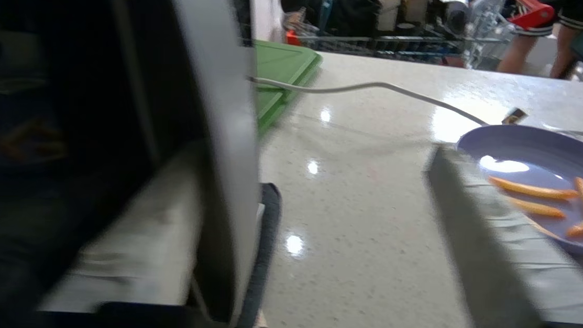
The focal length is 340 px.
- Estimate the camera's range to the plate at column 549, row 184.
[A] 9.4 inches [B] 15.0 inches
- [B]
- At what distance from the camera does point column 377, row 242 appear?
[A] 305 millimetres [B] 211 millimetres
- [A]
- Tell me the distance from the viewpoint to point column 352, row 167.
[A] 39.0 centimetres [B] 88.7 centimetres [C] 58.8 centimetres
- [A]
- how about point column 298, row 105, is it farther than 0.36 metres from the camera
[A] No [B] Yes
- [B]
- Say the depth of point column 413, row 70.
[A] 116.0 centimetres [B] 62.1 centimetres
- [B]
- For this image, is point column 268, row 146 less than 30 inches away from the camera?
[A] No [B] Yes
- [B]
